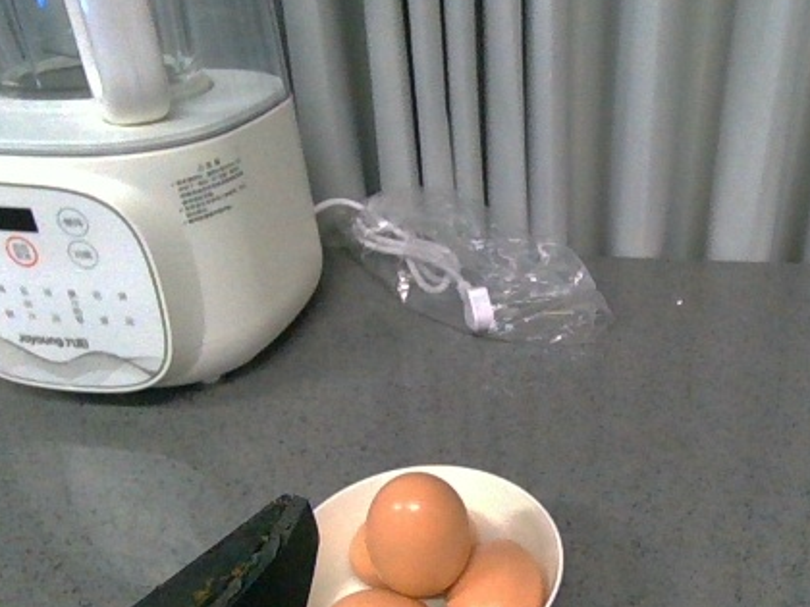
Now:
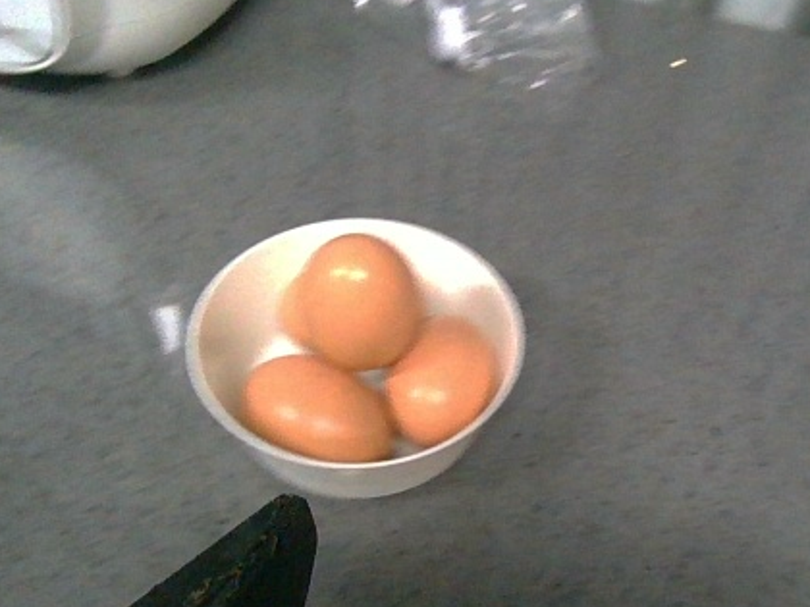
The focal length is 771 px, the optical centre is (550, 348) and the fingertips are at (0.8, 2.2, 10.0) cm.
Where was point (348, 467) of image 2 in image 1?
out of view
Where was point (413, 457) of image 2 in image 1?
out of view
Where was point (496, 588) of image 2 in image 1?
out of view
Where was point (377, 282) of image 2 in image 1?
[430, 512]
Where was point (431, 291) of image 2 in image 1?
[479, 520]
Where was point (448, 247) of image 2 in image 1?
[492, 479]
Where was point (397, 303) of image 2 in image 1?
[450, 531]
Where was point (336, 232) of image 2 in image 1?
[393, 475]
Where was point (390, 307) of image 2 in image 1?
[444, 534]
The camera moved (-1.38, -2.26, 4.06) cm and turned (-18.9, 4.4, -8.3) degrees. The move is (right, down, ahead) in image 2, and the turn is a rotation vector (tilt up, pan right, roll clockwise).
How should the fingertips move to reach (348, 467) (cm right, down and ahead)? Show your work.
Same point in image 1: out of view, so can't triangulate
Depth by eye ≈ 25.1 cm
Right of the camera = (x − centre x) × depth / focal length = (348 − 550) × 25.1 / 771 = -6.6 cm
Down from the camera = (y − centre y) × depth / focal length = (467 − 348) × 25.1 / 771 = 3.9 cm
Offset = (right, down, depth) − fingertips = (-6.6, 3.9, 25.1) − (0.8, 2.2, 10.0) = (-7.4, 1.7, 15.1) cm
Would closing now pinch that exact spot? no
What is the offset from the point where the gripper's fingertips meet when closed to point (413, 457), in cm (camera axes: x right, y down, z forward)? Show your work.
Same point in image 1: out of view, so can't triangulate
Depth by eye ≈ 25.5 cm
Right of the camera = (x − centre x) × depth / focal length = (413 − 550) × 25.5 / 771 = -4.5 cm
Down from the camera = (y − centre y) × depth / focal length = (457 − 348) × 25.5 / 771 = 3.6 cm
Offset = (right, down, depth) − fingertips = (-4.5, 3.6, 25.5) − (0.8, 2.2, 10.0) = (-5.3, 1.4, 15.5) cm
Would closing now pinch that exact spot? no
